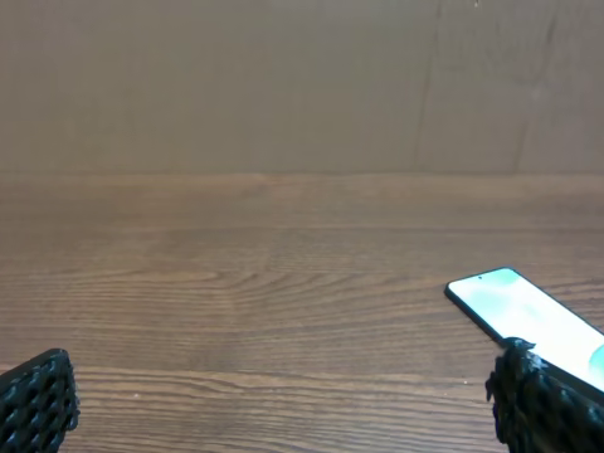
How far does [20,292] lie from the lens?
1.231 ft

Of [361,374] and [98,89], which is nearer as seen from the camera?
[361,374]

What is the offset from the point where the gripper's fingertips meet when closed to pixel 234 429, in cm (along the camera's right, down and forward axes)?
(-3.6, 9.8, 16.7)

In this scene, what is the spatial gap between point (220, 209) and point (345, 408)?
31.3 centimetres

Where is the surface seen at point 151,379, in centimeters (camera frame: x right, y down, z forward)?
(-11.1, 11.3, 29.3)

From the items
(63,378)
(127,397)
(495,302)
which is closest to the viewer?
(63,378)

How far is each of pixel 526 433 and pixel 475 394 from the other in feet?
0.753

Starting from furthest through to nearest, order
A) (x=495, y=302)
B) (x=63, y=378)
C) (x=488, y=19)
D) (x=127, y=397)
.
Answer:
(x=488, y=19), (x=495, y=302), (x=127, y=397), (x=63, y=378)

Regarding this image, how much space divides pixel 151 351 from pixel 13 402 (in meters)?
0.268

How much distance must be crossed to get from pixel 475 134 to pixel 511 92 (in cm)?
6.9

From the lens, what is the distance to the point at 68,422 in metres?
0.086

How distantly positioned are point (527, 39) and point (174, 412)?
0.594m

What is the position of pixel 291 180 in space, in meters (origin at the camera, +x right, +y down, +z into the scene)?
(-0.017, -0.067, 0.598)

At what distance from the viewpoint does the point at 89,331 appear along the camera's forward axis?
13.11 inches

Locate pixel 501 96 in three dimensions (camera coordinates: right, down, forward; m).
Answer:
(0.273, -0.179, 0.580)

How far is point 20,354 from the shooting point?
0.310 meters

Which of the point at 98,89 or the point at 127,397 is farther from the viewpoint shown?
the point at 98,89

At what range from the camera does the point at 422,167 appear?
63.0 centimetres

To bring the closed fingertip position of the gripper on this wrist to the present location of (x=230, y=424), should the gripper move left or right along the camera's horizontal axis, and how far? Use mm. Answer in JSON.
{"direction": "left", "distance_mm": 39}

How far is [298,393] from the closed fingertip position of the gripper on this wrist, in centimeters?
21.0

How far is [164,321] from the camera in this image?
34.5 centimetres

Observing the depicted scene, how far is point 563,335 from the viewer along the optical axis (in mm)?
328

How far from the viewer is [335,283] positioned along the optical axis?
0.393m

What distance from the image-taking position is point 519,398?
89 millimetres

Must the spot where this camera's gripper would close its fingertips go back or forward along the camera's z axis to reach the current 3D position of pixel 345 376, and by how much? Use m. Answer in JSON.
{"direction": "forward", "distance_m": 0.206}

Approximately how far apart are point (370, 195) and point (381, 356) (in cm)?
27.6

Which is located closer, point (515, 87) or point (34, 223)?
point (34, 223)
